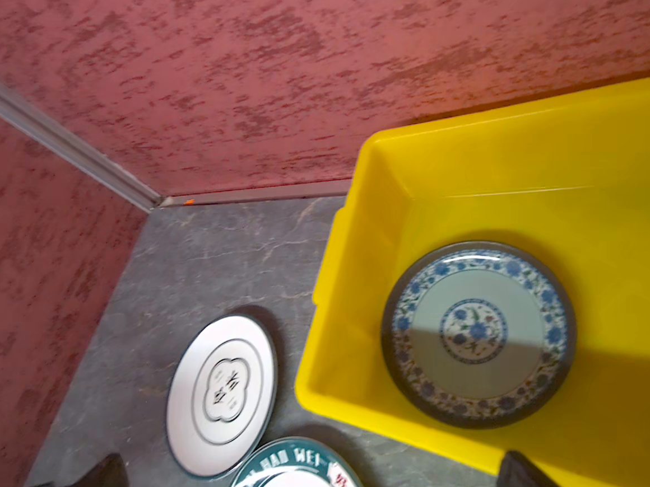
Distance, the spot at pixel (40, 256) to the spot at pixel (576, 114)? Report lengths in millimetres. around 809 mm
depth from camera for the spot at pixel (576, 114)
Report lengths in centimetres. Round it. around 28 cm
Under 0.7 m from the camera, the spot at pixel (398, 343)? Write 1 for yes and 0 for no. 1
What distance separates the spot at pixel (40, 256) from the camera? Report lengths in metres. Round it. around 0.67 m
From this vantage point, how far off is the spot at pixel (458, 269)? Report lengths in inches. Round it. around 14 in
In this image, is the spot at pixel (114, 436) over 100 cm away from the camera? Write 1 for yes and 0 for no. 0
